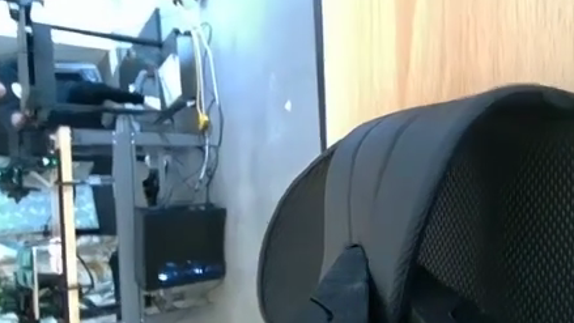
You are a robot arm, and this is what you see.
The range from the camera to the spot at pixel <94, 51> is 3.54 m.
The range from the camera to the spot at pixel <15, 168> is 2.81 m.
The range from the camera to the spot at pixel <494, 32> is 0.14 m.
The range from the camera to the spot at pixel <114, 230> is 2.81 m.
